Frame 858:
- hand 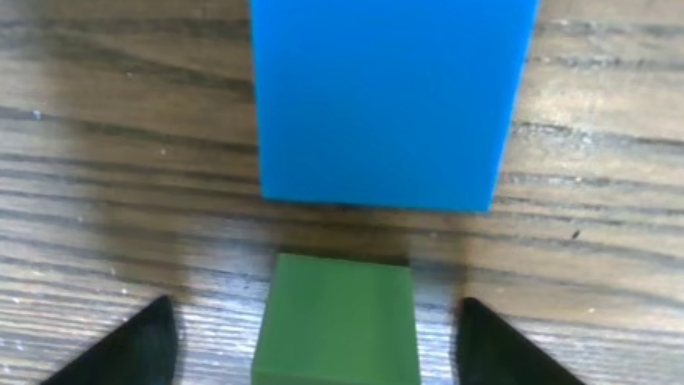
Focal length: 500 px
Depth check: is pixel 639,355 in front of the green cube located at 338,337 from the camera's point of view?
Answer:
No.
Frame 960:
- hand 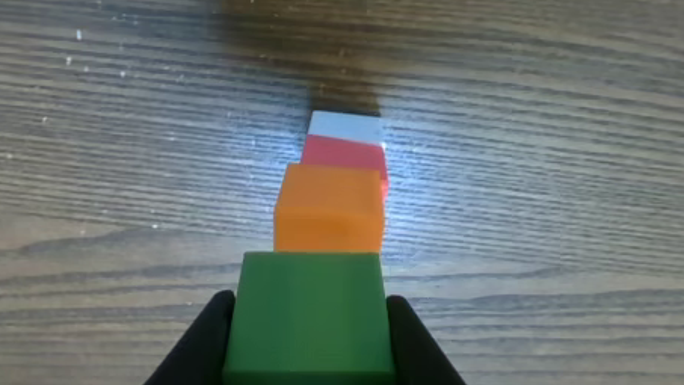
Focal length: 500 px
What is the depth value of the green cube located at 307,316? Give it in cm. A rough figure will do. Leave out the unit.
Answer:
9
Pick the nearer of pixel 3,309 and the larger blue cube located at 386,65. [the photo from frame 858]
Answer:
larger blue cube located at 386,65
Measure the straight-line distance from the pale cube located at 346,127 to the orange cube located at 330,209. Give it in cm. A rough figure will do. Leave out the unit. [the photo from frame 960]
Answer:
6
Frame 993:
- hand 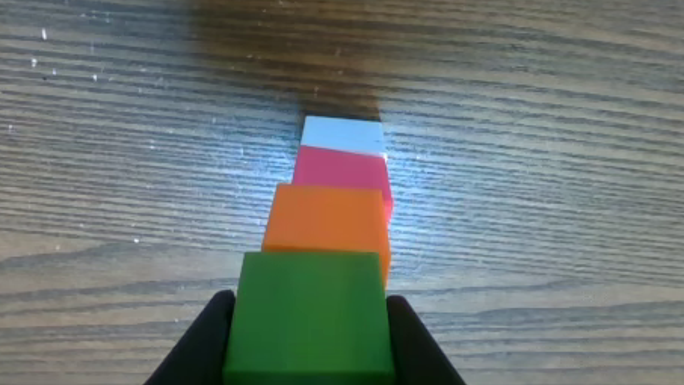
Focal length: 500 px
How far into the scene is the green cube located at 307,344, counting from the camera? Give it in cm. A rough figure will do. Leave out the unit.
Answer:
8
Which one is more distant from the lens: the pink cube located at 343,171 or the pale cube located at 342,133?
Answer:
pale cube
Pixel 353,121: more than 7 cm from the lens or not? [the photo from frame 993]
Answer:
Yes.
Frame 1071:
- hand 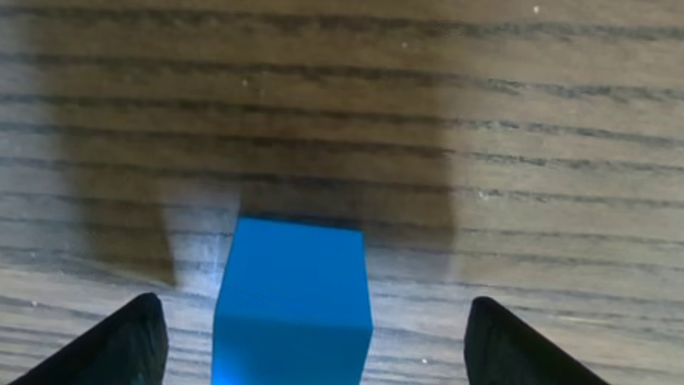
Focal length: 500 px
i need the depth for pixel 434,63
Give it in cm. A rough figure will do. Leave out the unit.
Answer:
9
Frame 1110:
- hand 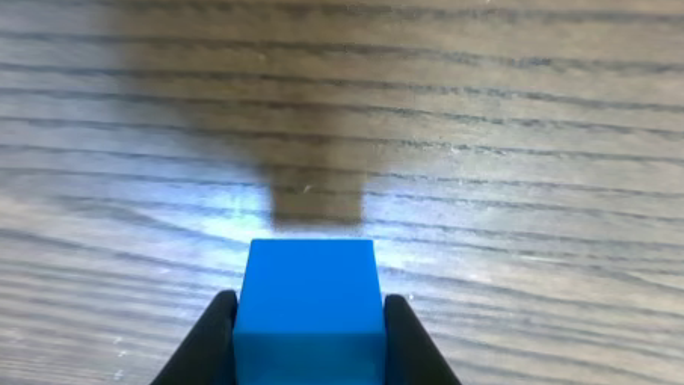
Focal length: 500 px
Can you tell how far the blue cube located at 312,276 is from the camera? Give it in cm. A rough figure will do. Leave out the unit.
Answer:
10
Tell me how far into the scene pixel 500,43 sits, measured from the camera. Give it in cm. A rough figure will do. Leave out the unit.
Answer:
11
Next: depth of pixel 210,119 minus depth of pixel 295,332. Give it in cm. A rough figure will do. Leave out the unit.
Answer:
4
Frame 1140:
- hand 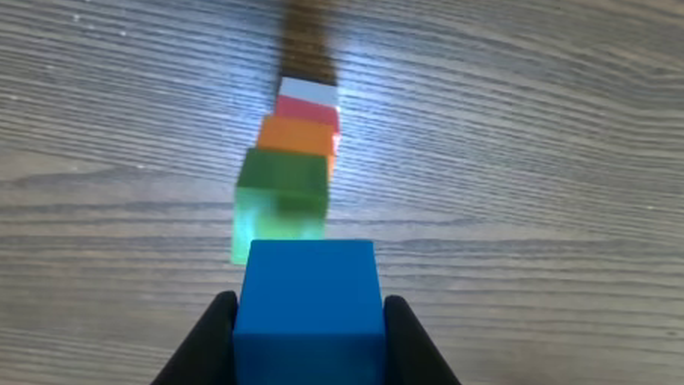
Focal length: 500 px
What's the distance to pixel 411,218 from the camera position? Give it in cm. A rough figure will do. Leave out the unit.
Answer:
26
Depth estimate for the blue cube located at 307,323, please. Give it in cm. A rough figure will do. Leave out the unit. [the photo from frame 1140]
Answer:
9
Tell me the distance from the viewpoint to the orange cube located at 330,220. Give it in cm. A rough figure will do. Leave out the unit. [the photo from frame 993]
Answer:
11
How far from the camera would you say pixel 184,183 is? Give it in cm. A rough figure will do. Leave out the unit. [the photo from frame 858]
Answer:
9
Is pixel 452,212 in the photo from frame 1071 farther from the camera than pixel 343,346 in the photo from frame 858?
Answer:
Yes.
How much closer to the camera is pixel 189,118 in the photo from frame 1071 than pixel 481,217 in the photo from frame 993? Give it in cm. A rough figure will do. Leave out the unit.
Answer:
9
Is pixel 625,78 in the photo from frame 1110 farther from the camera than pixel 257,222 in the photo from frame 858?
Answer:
Yes.
